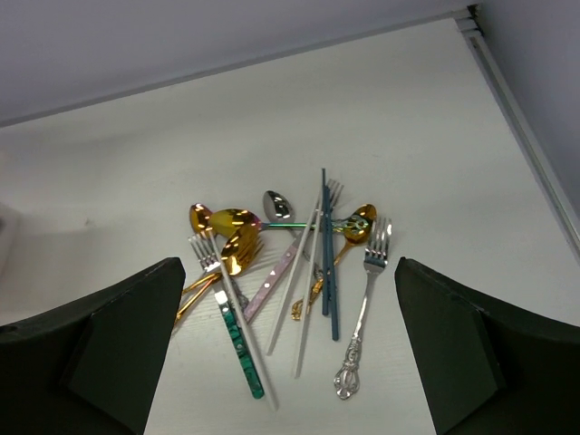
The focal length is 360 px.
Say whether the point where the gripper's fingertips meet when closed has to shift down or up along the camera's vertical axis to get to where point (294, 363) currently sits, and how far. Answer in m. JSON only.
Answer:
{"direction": "down", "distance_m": 0.141}

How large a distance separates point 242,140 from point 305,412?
14.83 inches

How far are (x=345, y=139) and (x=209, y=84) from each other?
0.897 ft

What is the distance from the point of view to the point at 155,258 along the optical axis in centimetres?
48.6

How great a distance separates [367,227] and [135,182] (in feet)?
1.19

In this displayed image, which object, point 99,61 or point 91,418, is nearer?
point 91,418

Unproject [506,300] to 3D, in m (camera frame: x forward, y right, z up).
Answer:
(0.375, 0.233, -0.089)

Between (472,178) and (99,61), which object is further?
(99,61)

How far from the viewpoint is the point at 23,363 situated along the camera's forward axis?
0.06m

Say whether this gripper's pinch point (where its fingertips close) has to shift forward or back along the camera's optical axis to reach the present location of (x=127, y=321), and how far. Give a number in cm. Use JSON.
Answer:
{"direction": "back", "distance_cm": 4.8}

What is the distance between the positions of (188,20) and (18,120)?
41.3 cm

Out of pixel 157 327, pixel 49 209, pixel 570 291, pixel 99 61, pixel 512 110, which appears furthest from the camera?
pixel 99 61

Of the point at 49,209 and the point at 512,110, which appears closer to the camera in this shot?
the point at 512,110

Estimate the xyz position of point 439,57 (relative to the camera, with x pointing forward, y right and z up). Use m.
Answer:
(0.546, 0.235, 0.244)

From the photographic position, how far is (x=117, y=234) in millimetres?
518

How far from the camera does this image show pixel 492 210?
16.58 inches

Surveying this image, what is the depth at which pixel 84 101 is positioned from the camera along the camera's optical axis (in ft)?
2.25

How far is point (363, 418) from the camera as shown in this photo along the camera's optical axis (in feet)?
1.16

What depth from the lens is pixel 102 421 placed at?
0.290 feet

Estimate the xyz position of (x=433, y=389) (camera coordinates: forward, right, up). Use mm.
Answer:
(109, 45, -53)

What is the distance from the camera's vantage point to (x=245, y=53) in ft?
2.09

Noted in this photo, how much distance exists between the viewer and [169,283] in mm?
136

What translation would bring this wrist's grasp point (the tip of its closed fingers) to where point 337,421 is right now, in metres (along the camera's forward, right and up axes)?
(0.208, 0.051, -0.187)

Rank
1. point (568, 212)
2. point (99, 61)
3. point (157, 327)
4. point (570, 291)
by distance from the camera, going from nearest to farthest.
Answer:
point (157, 327) < point (570, 291) < point (568, 212) < point (99, 61)

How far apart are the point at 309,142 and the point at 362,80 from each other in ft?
0.46

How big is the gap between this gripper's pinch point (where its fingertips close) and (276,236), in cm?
31.4

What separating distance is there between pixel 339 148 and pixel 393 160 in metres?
0.08
